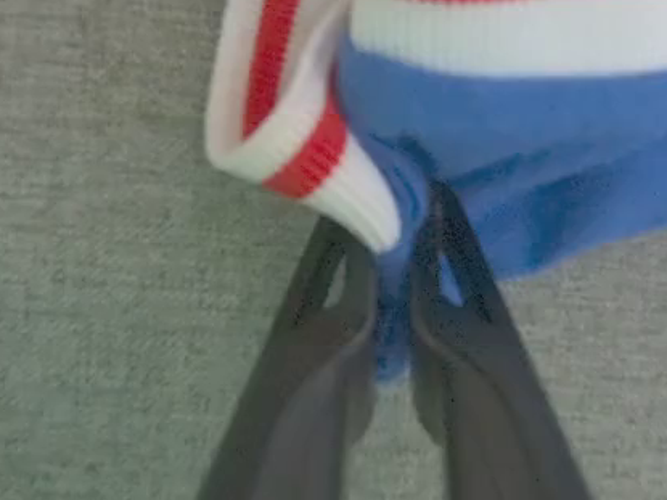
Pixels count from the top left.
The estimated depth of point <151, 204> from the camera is 11 centimetres.
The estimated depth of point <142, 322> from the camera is 11 centimetres.
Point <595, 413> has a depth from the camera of 12 centimetres.
